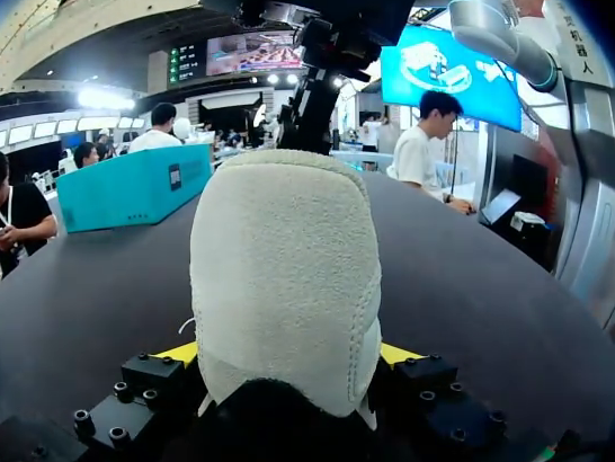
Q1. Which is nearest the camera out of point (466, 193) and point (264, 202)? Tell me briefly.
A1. Should be point (264, 202).

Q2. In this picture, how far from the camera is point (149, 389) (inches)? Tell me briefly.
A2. Looks like 2.2 inches.

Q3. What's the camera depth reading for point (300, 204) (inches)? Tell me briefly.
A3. About 2.7 inches from the camera.

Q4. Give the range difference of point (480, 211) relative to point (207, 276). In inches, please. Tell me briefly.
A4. 45.4 inches, approximately.

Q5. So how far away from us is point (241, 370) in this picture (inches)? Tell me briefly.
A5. About 2.5 inches from the camera.

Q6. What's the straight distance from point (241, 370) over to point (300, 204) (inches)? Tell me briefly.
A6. 2.2 inches

